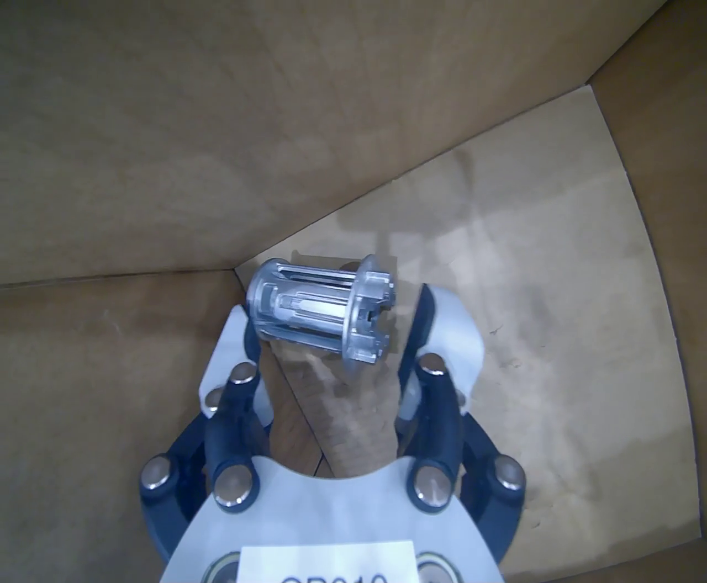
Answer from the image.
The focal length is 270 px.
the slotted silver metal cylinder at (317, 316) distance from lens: 4.4 inches
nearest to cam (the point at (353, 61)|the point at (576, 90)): the point at (353, 61)
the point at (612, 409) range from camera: 5.6 inches
